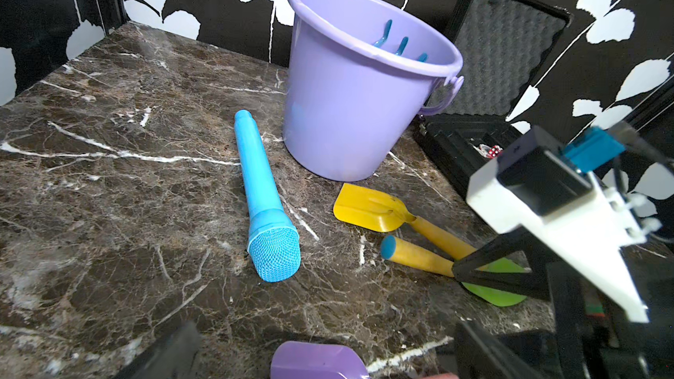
Q: What's the along-axis gap between the gripper tips and the light-blue toy microphone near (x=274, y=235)? Roughly is fine.
A: 13 centimeters
Q: how much do we shift the wrist sideways to center the fingers on the light-blue toy microphone
Roughly is fine.
A: 4 centimeters left
